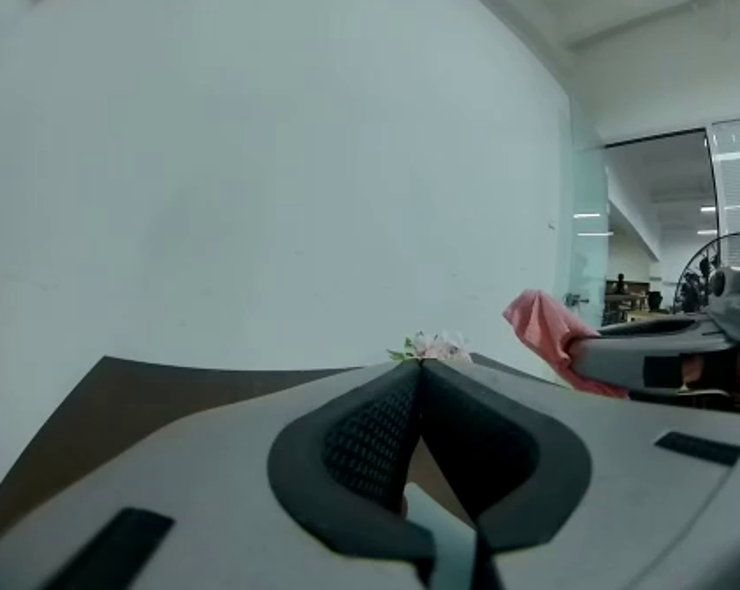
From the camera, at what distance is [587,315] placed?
55.26 inches

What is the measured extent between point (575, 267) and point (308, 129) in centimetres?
167.3

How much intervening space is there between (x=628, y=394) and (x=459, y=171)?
3.284 ft

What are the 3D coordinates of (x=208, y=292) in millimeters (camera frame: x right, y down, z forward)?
(-406, 6, 648)

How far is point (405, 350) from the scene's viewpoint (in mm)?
676

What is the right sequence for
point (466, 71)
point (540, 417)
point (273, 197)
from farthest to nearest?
1. point (466, 71)
2. point (273, 197)
3. point (540, 417)

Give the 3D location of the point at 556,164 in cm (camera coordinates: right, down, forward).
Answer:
(118.6, -80.8, 129.0)

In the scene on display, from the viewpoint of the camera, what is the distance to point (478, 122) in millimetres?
945

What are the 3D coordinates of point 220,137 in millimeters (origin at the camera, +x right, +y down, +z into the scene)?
(-404, -379, 583)

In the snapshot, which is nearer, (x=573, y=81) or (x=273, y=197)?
(x=273, y=197)

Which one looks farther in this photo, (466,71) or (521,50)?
(521,50)

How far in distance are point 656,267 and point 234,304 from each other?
610.9cm

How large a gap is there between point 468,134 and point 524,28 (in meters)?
1.722

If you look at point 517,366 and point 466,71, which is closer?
point 466,71

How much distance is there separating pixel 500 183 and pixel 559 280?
792mm

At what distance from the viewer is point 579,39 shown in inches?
51.53

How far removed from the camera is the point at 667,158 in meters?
1.695

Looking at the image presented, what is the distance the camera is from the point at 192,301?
2.086 feet

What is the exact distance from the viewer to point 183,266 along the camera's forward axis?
2.010 ft

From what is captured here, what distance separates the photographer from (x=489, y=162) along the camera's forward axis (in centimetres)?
100.1

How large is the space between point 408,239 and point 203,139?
67.4 cm

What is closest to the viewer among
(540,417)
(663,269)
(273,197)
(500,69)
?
(540,417)

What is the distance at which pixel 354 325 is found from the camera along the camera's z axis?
0.832m
